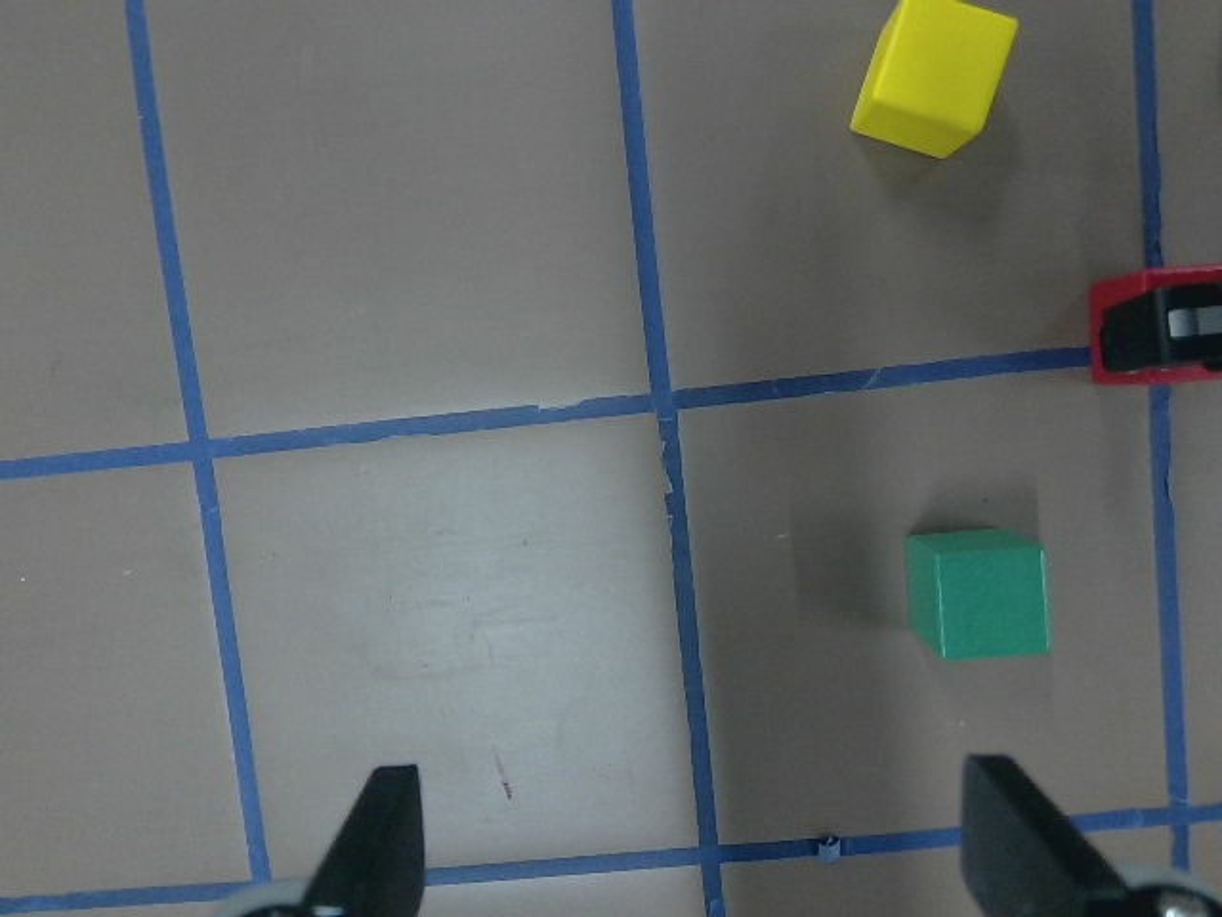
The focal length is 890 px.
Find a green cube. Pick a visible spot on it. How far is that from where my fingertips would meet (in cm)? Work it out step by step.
Where the fingertips would meet: pixel (684, 779), depth ≈ 16.0 cm
Green cube: pixel (978, 583), depth ≈ 39.8 cm
Ahead = object depth − fingertip depth = 39.8 − 16.0 = 23.8 cm
Right of the fingertips ≈ 15.0 cm
Down from the fingertips ≈ -0.3 cm
Distance = √(ahead² + right² + down²) = √(23.8² + 15.0² + (-0.3)²) = 28.1 cm
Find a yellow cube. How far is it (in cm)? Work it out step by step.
Pixel: (944, 48)
Edges: (875, 55), (992, 94)
Span in pixels = √((992 − 875)² + (94 − 55)²) = 123 px
Actual span ≈ 5.3 cm
Depth = focal length × actual span / span in pixels = 890 × 5.3 / 123 = 38.3 cm
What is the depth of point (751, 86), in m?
0.430
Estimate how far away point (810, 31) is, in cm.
42.6
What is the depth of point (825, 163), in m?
0.432
